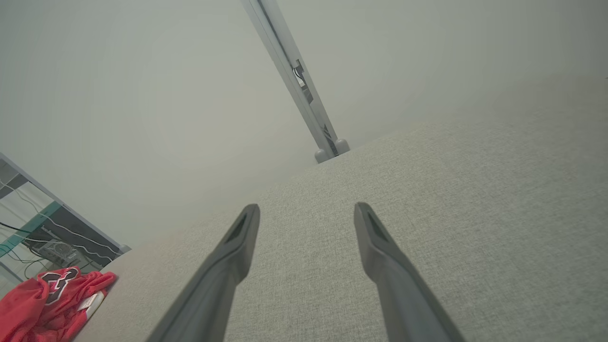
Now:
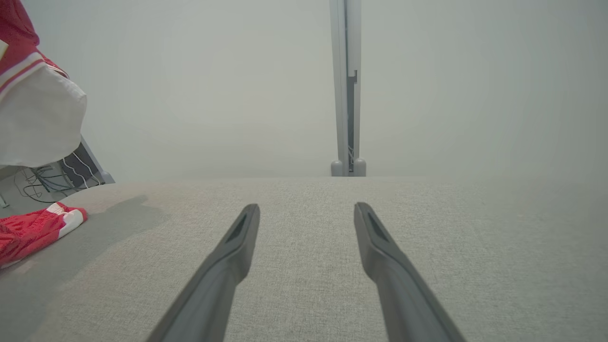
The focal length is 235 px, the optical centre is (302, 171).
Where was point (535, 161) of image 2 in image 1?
[508, 70]
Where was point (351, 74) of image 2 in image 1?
[295, 65]
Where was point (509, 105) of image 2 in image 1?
[457, 28]
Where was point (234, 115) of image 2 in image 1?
[209, 146]
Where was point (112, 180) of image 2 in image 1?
[129, 248]
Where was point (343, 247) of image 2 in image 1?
[323, 230]
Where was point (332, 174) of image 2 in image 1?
[322, 162]
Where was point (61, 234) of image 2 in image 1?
[87, 315]
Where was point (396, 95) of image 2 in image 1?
[347, 65]
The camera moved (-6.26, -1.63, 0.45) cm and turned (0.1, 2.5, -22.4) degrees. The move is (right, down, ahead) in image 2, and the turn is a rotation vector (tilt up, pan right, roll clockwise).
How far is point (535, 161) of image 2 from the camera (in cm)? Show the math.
Same point in image 1: (508, 70)
Lens distortion: too large to triangulate
Depth ≈ 66.2 cm
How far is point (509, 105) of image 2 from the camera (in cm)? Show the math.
Same point in image 1: (457, 28)
Lens distortion: too large to triangulate
Depth ≈ 60.2 cm
